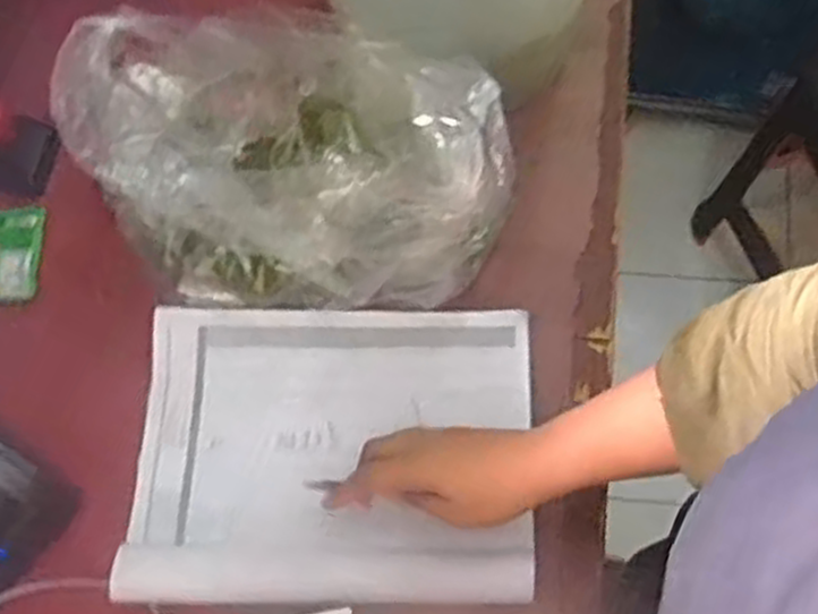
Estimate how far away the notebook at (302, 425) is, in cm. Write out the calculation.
Edges: (112, 563), (534, 561)
Actual size ≈ 31.7 cm
Size in pixels = √((534 − 112)² + (563 − 561)²) = 422 px
Focal length ≈ 900 px
Distance = focal length × actual size ÷ size in pixels = 900 × 31.7 ÷ 422 = 67.6 cm
